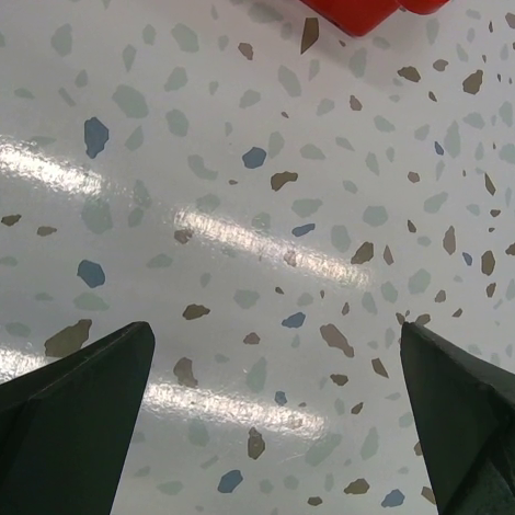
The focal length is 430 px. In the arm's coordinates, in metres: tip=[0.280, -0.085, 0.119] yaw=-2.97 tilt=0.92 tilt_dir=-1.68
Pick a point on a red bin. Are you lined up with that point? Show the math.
Red bin: at (355, 14)
Spot straight below the gripper: (216, 307)
Offset right in the picture ≈ 0.077 m
Offset up in the picture ≈ 0.179 m
Picture right, in the arm's axes = (cos(yaw), sin(yaw)) = (cos(-2.97), sin(-2.97)) = (-0.985, -0.171)
Picture up, in the arm's axes = (-sin(yaw), cos(yaw)) = (0.171, -0.985)
Move = offset right * picture right + offset up * picture up = 0.077 * (-0.985, -0.171) + 0.179 * (0.171, -0.985) = (-0.045, -0.189) m
New position = tip + move = (0.280, -0.085) + (-0.045, -0.189) = (0.235, -0.274) m
Distance to move = sqrt((-0.045)^2 + (-0.189)^2) = 0.194 m
Lined up (within 0.02 m)? 0.194 >= 0.02, so no
